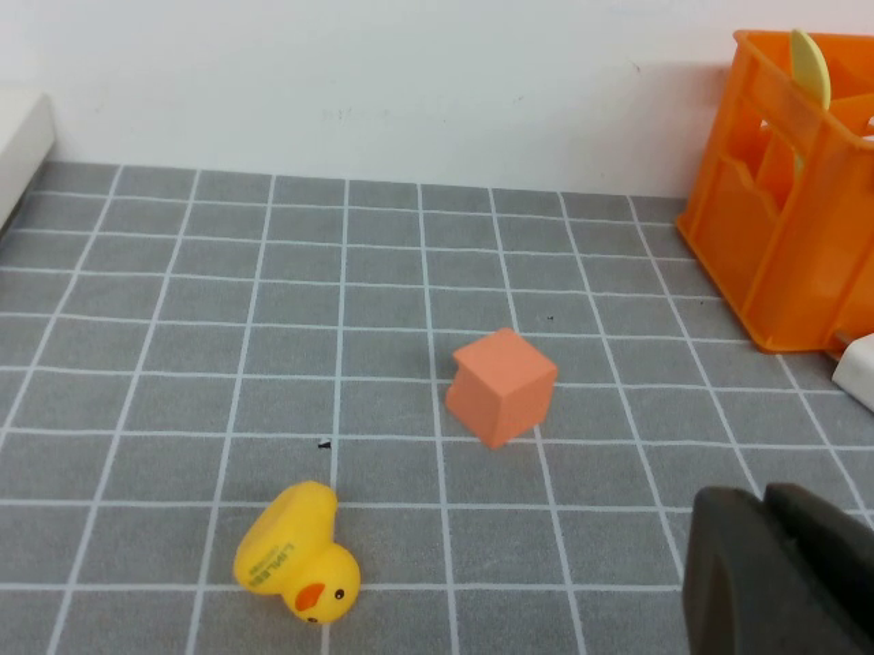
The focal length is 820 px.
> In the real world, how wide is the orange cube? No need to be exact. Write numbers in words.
fifty-four millimetres
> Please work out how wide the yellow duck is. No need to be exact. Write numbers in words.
forty-five millimetres
